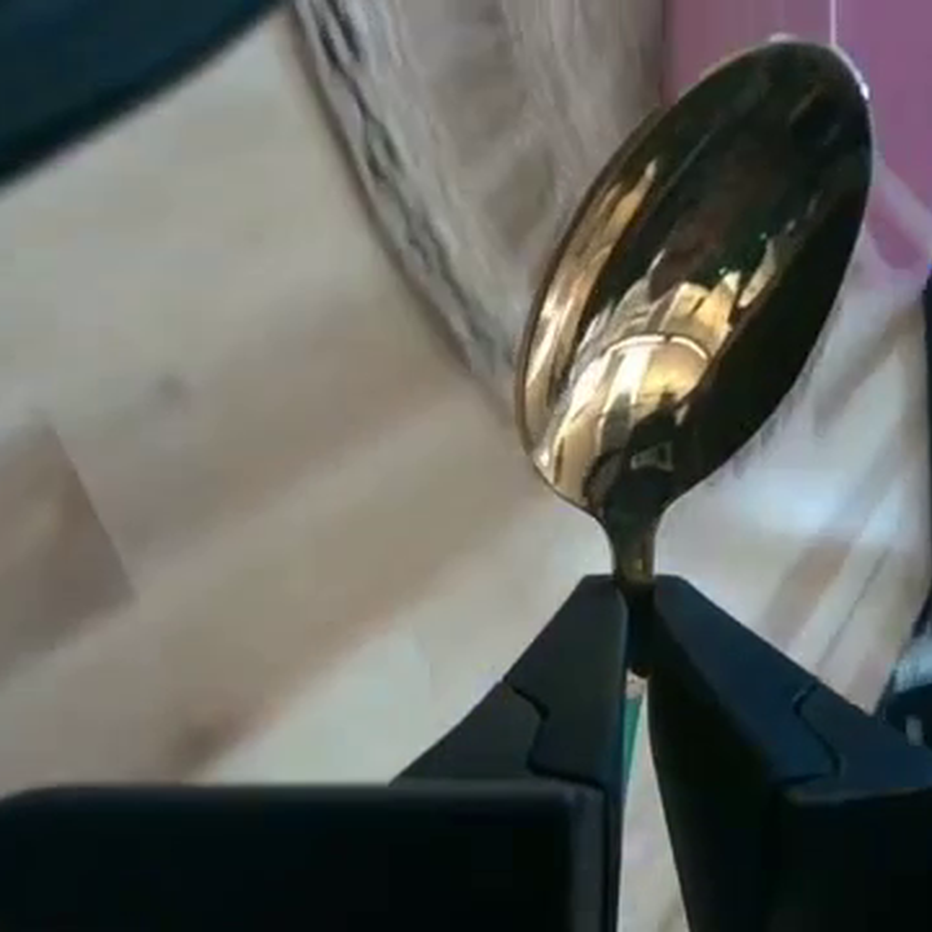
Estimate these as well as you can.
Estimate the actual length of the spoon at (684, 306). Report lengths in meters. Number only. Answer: 0.065
